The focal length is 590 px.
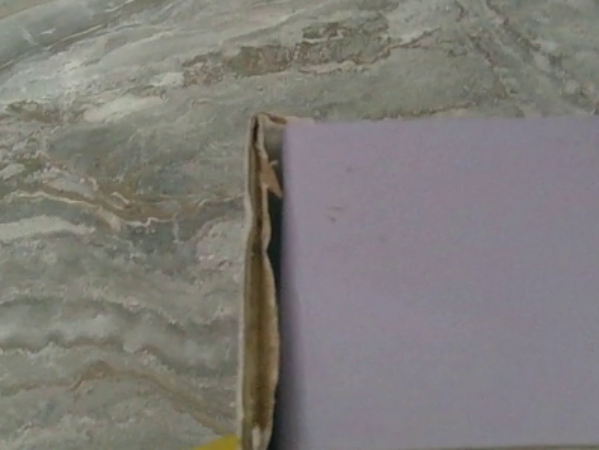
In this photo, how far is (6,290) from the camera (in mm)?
220

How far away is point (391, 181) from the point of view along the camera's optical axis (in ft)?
0.21

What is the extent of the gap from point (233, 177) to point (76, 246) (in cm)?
7.3

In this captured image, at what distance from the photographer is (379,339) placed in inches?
2.21

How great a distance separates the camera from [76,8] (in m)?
0.35

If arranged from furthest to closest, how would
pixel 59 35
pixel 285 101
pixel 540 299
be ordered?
pixel 59 35 > pixel 285 101 > pixel 540 299

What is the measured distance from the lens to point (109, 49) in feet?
1.06

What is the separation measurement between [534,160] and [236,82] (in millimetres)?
254

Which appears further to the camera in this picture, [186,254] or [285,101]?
[285,101]

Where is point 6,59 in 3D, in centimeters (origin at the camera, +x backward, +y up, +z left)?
(-31.7, 9.1, 16.1)

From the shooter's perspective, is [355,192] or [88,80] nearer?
[355,192]

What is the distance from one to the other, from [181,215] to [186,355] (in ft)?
0.22

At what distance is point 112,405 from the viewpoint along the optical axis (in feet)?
0.63

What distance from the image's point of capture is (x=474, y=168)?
6.6cm

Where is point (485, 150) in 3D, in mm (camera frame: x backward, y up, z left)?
(-67, 8, -20)

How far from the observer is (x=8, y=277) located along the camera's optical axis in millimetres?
224

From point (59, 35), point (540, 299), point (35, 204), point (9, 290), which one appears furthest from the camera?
point (59, 35)

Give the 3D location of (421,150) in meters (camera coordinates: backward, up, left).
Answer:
(-0.067, 0.008, -0.013)

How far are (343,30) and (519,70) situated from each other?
9.6 cm

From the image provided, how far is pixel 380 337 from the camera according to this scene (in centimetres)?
5.6

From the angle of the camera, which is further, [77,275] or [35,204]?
[35,204]

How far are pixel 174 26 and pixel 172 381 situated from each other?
0.722 feet
